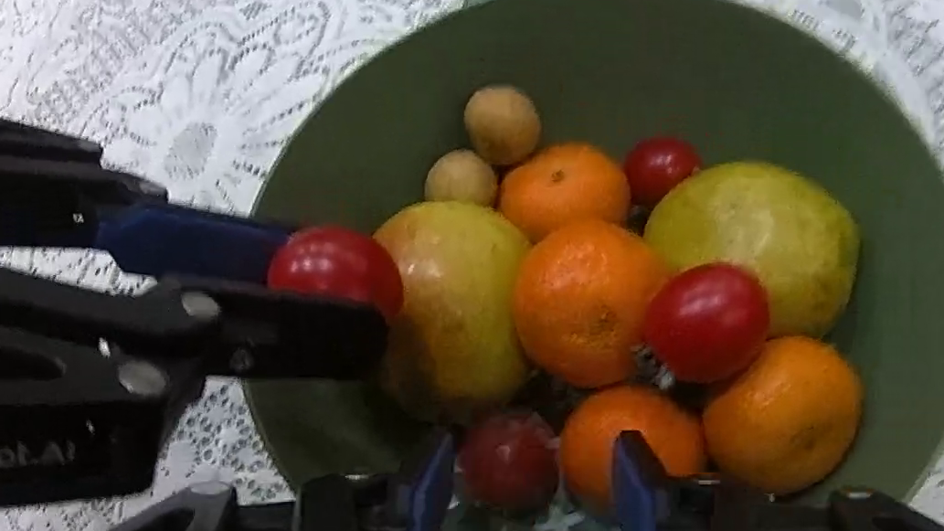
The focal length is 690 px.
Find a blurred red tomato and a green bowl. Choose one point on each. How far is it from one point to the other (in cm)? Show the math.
Blurred red tomato: at (509, 460), depth ≈ 18.9 cm
Green bowl: at (637, 53), depth ≈ 22.5 cm
Offset in the image plane ≈ 13.6 cm
Depth offset = 22.5 − 18.9 = 3.6 cm
Distance = √(offset in the image plane² + depth offset²) = √(13.6² + 3.6²) = 14.1 cm
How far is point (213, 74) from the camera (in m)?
0.34
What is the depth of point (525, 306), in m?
0.19
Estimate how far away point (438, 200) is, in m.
0.21
